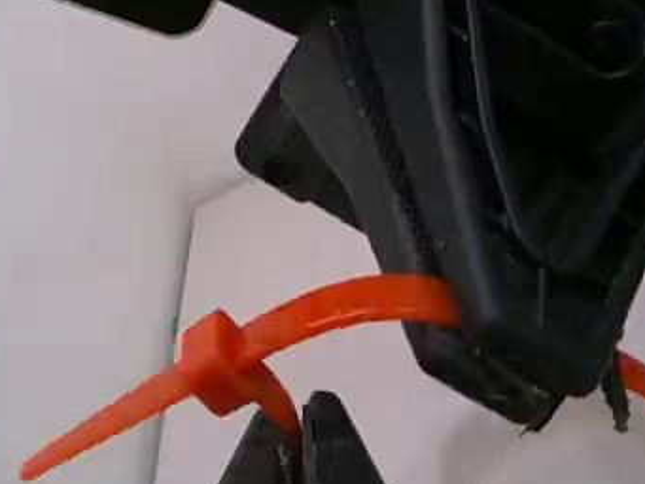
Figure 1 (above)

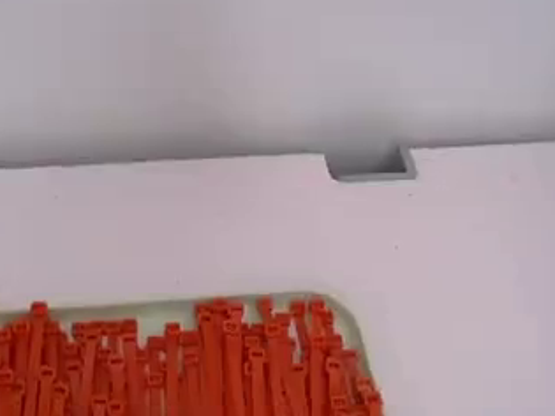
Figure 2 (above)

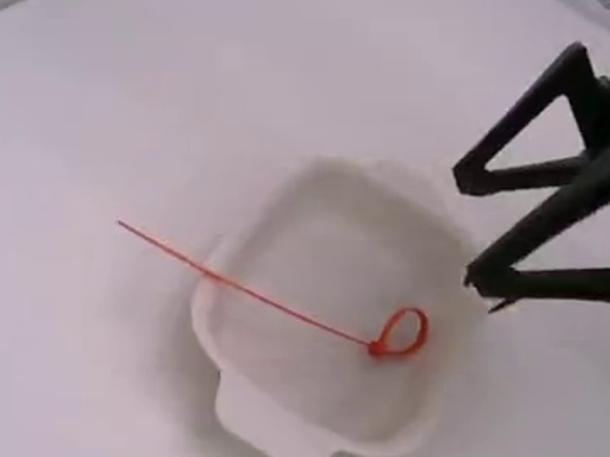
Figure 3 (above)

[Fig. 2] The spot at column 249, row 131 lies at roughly 0.512 m from the camera.
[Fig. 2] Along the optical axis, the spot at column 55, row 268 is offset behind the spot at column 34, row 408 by 0.078 m.
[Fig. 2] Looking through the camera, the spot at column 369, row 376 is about 0.384 m away.
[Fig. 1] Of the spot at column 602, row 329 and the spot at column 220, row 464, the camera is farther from the spot at column 220, row 464.
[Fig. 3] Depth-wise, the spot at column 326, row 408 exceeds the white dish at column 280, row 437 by 0.066 m.
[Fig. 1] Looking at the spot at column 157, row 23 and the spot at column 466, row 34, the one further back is the spot at column 157, row 23.
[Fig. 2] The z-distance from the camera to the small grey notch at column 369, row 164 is 0.539 m.
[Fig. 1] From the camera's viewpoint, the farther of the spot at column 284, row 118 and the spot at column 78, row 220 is the spot at column 78, row 220.
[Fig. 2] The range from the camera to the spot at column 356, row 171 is 0.534 m.
